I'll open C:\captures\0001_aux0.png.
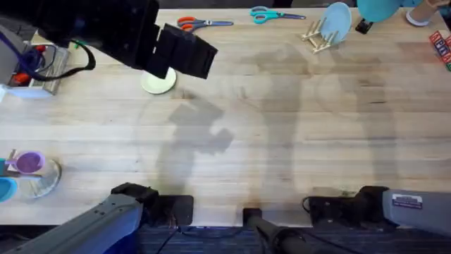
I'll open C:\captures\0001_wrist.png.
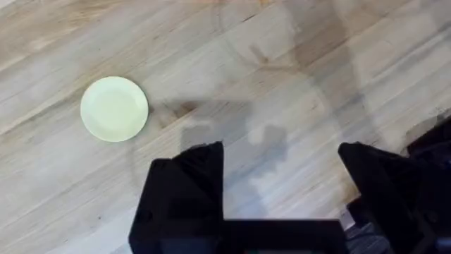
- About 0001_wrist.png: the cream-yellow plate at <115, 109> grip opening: 11.7 cm
